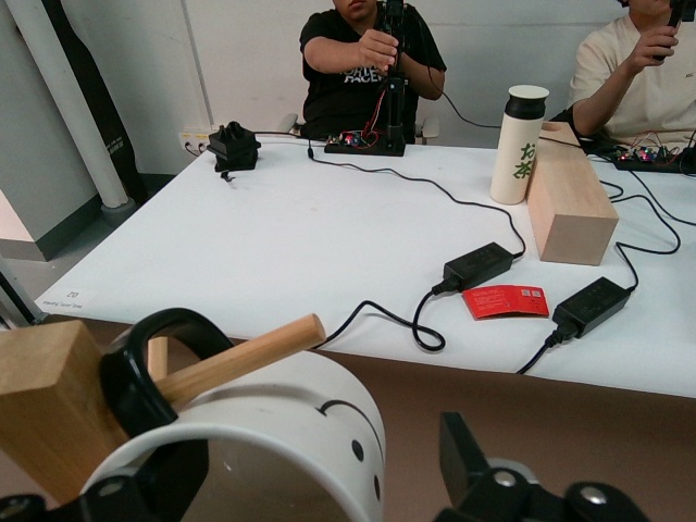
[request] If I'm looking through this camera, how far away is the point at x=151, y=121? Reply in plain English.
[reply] The distance between the camera and the point at x=151, y=121 comes out to 214.4 cm.
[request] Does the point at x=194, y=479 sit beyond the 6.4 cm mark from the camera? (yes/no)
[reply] yes
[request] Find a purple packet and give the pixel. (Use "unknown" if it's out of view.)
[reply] unknown
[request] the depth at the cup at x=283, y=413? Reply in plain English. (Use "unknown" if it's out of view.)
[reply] Seen from the camera, the cup at x=283, y=413 lies at a depth of 13.2 cm.
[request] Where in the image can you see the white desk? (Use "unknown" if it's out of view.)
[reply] x=271, y=239
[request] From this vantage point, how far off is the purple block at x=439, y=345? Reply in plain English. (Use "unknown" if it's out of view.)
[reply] unknown
